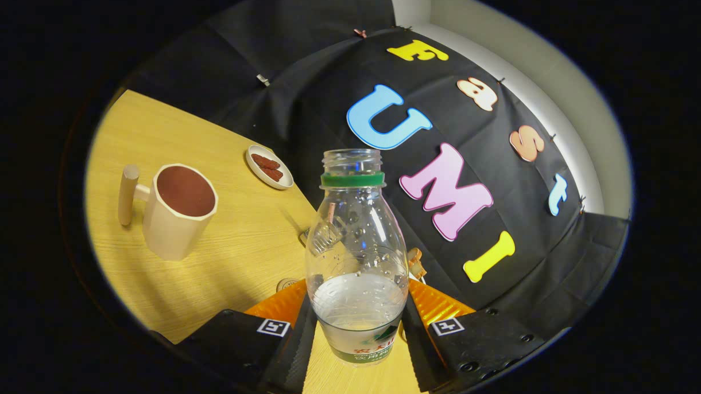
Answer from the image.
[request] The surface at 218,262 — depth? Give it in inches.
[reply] The camera is 8.3 inches from the surface at 218,262.
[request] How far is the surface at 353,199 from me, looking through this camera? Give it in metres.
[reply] 0.095 metres or so.
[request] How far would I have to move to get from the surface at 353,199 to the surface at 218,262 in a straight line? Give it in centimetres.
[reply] I get 25.4 centimetres.
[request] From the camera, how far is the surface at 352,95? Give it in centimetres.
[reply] That's 75.0 centimetres.
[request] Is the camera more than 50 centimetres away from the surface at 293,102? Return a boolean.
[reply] True
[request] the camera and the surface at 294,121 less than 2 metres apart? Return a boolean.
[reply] True
